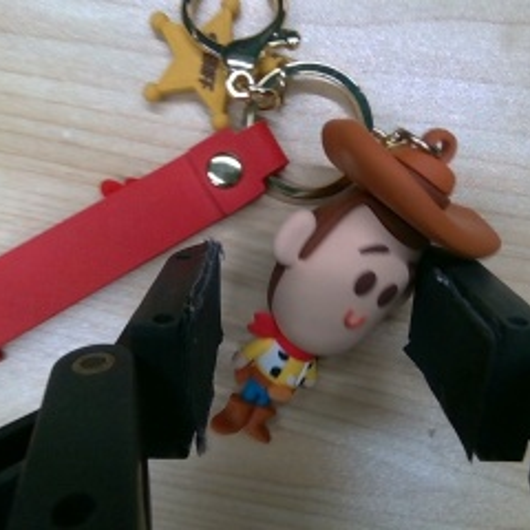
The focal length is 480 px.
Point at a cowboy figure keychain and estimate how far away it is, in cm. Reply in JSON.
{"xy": [341, 288], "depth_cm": 8.3}
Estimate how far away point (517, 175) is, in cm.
11.4
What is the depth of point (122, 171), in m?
0.110
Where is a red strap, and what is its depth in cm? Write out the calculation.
Pixel: (51, 274)
Opposite edges: (37, 238), (74, 303)
Size in the image = sqrt((74 - 37)^2 + (303 - 238)^2) = 75 px
Physical size ≈ 1.6 cm
Depth = focal length * physical size / size in the image = 480 * 1.6 / 75 = 10.2 cm
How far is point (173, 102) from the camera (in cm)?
10.9
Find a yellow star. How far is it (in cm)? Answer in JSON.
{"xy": [197, 71], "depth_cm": 10.7}
